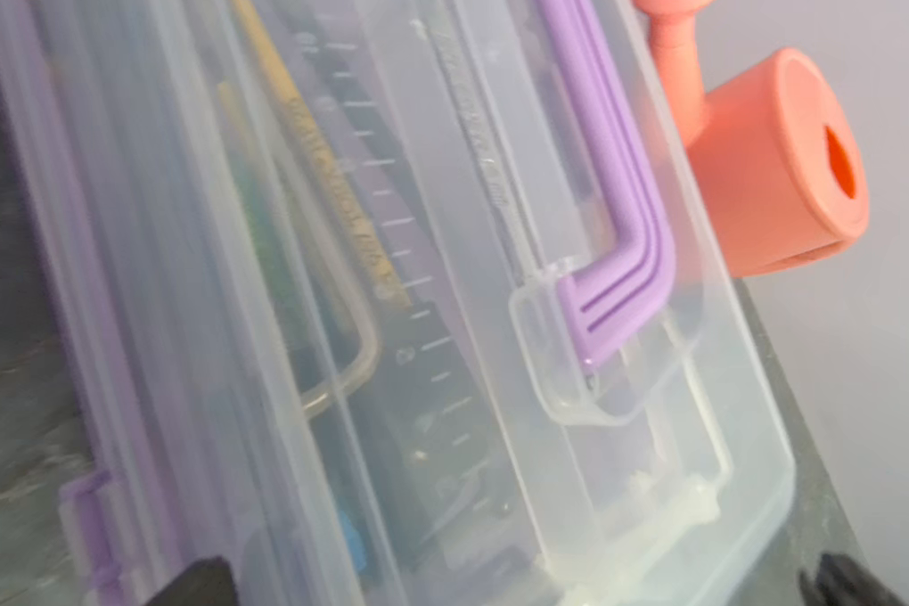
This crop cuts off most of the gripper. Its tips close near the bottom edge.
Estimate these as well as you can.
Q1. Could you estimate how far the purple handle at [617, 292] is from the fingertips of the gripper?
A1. Around 0.066 m

